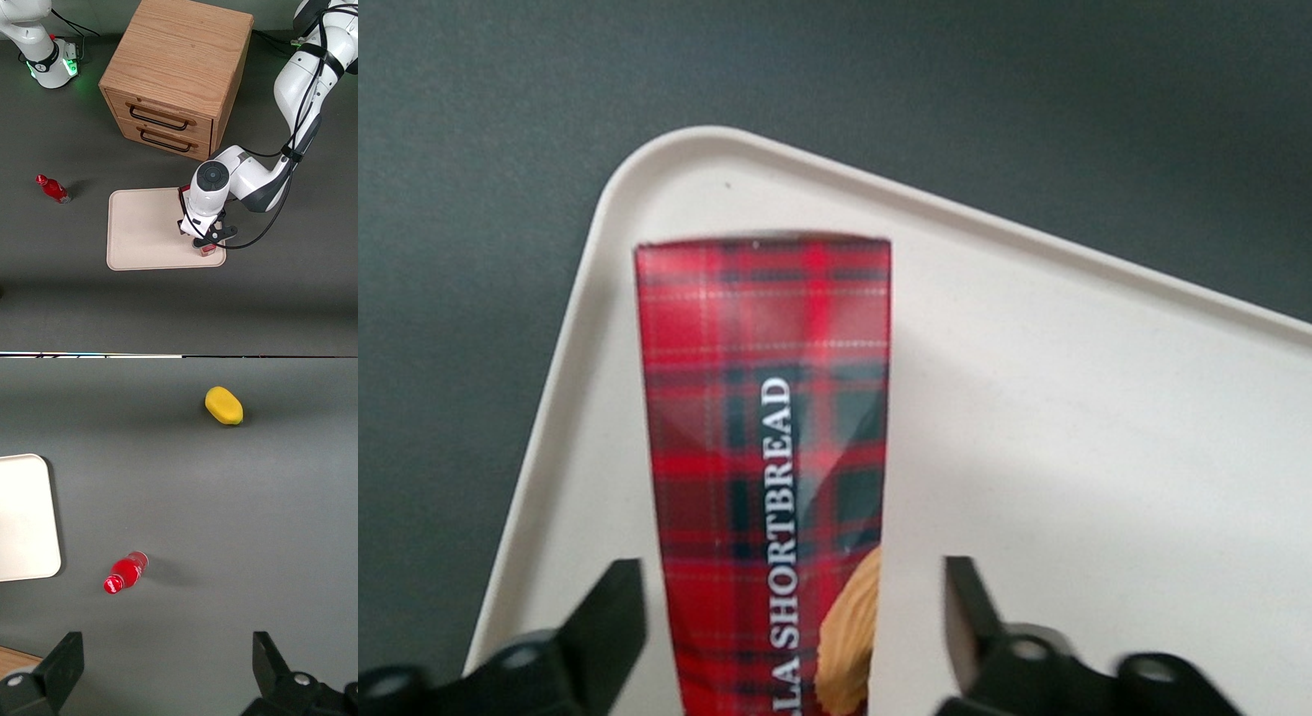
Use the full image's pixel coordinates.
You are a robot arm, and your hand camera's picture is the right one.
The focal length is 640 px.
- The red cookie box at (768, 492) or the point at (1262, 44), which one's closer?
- The red cookie box at (768, 492).
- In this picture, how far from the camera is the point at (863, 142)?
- 20.2 centimeters.
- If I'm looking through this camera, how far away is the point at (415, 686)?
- 10.0 centimeters.
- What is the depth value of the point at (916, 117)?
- 20.4 centimeters.
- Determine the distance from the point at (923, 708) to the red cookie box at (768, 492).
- 15.9 centimeters.
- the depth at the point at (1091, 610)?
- 21.6 centimeters.
